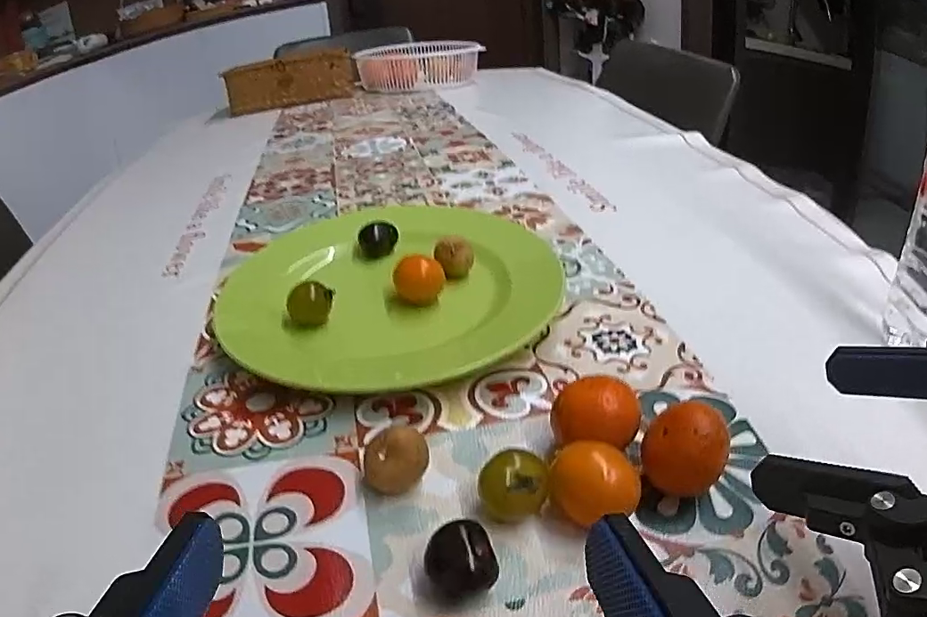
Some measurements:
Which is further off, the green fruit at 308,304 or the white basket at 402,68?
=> The white basket, by depth.
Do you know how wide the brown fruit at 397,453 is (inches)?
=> That'd be about 1.0 inches.
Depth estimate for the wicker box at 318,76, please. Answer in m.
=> The camera is 0.950 metres from the wicker box at 318,76.
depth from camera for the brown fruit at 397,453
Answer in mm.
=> About 220 millimetres from the camera.
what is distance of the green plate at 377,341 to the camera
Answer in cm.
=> Close to 31.3 centimetres.
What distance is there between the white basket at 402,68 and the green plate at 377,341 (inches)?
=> That's roughly 33.6 inches.
